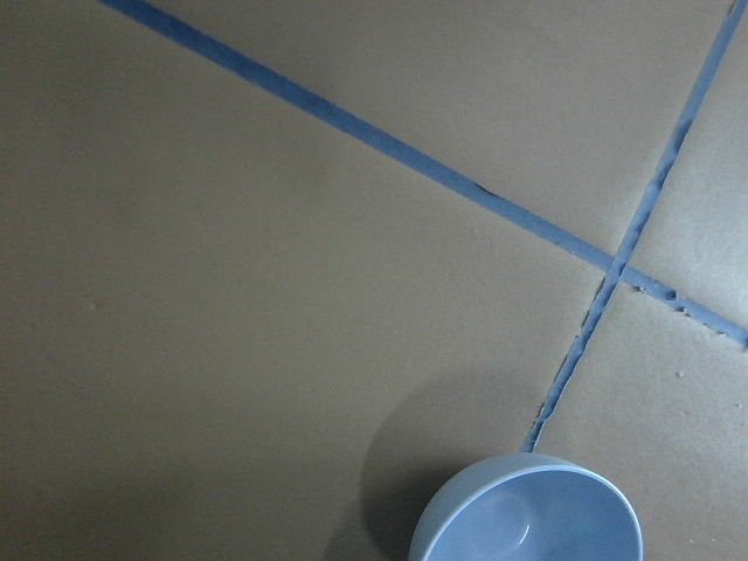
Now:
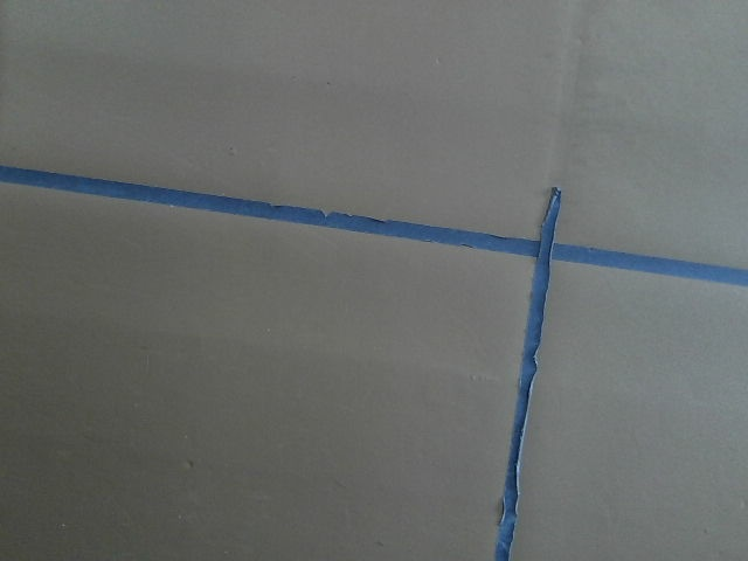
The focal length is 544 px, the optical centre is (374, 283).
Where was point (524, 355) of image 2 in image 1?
out of view
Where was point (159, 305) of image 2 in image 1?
out of view
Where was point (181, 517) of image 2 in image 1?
out of view
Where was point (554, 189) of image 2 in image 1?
out of view
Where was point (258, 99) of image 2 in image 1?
out of view
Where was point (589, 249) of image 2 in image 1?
out of view
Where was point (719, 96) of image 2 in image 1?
out of view
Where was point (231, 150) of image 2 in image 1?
out of view
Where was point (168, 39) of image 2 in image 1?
out of view
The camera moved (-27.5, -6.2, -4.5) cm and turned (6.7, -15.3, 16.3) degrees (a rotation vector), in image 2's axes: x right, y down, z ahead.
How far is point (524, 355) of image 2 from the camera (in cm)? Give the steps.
Same point in image 1: out of view, so can't triangulate
Depth by eye ≈ 33.0 cm
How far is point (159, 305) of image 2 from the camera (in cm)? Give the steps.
Same point in image 1: out of view, so can't triangulate
Depth by eye ≈ 33.1 cm
